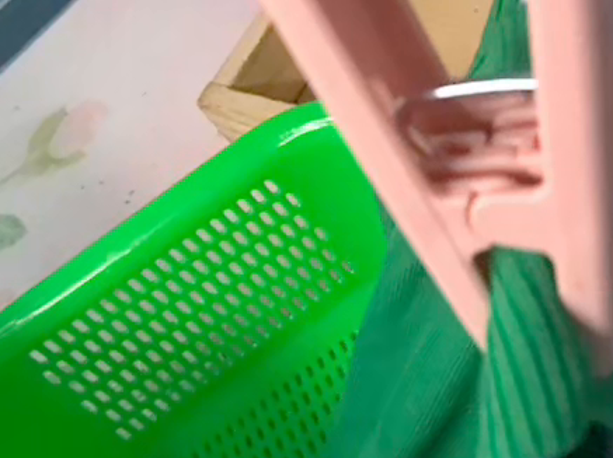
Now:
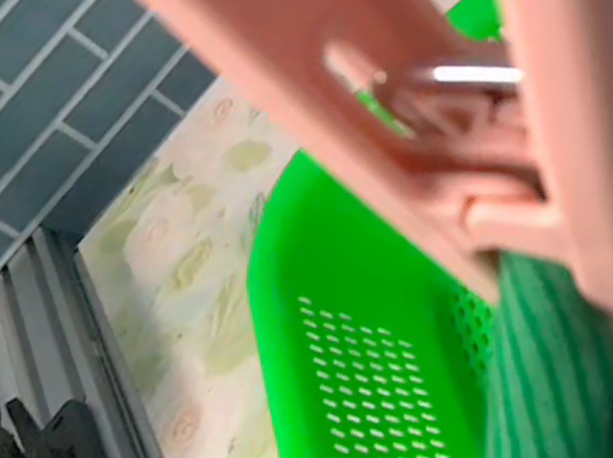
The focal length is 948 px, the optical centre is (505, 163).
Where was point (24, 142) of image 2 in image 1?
out of view
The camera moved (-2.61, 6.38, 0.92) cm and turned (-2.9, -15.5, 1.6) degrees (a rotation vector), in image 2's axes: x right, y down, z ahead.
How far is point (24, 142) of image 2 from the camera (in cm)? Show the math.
Match in image 1: out of view, so can't triangulate
Depth ≈ 75.9 cm
